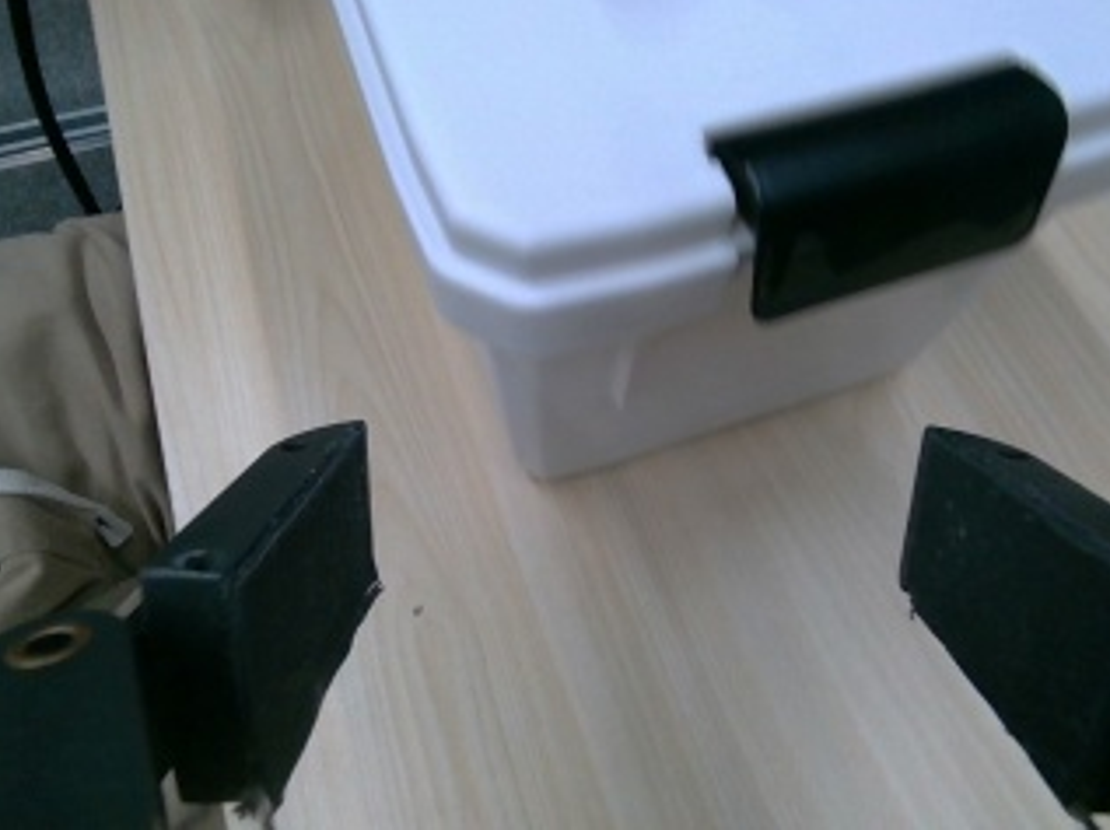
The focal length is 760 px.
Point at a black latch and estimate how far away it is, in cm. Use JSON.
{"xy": [894, 187], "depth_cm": 14.1}
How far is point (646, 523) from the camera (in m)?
0.258
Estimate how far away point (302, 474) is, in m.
0.082
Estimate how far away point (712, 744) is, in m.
0.229
